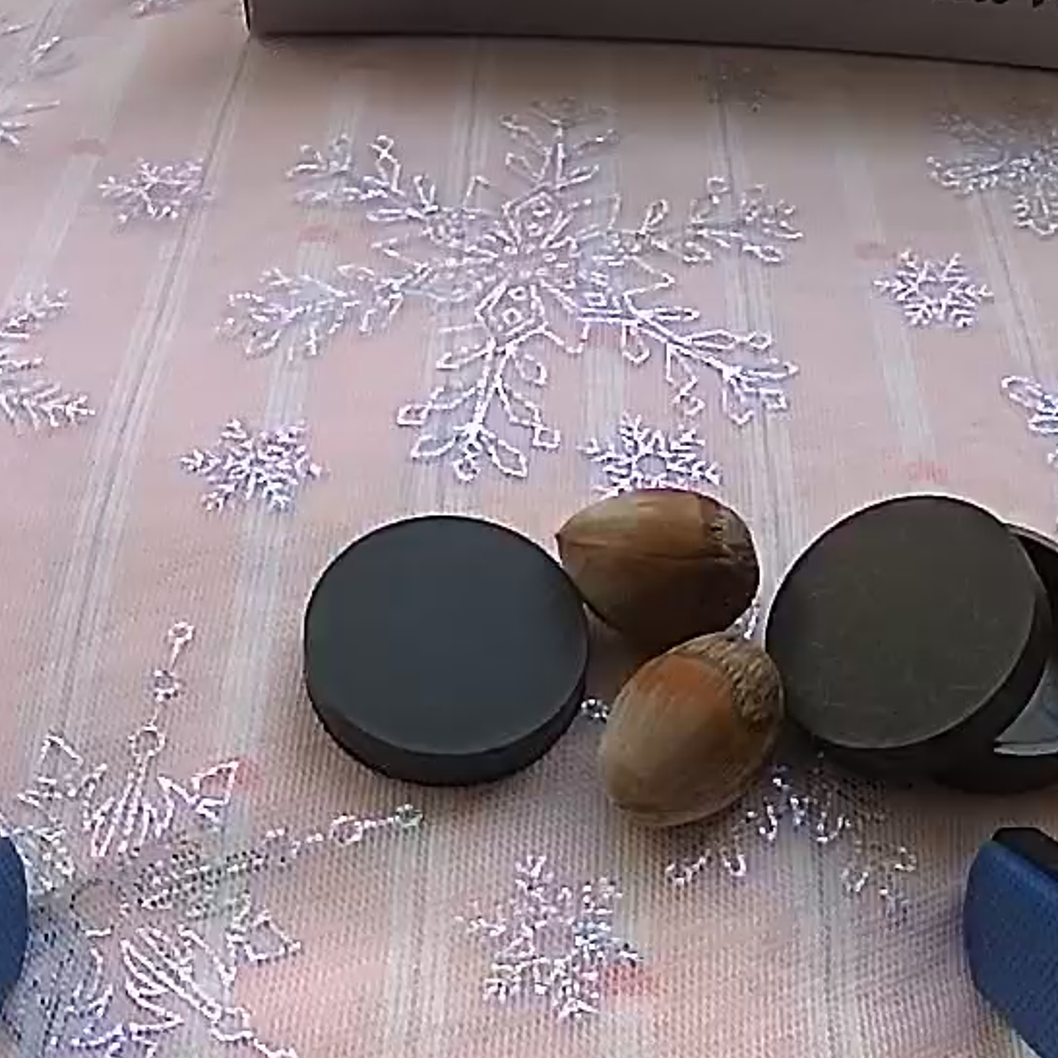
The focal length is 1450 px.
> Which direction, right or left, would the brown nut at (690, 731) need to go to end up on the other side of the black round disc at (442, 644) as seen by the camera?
left
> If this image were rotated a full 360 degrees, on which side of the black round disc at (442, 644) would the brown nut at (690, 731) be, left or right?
right
